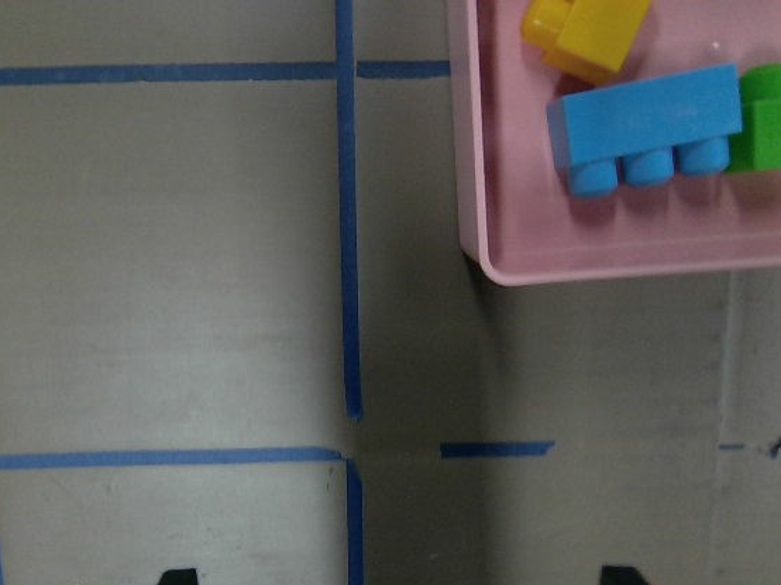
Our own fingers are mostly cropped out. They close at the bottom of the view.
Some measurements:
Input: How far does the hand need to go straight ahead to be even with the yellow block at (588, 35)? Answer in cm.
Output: about 21.3 centimeters
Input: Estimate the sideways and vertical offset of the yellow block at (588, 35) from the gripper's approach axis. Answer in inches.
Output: right 4.4 inches, up 7.8 inches
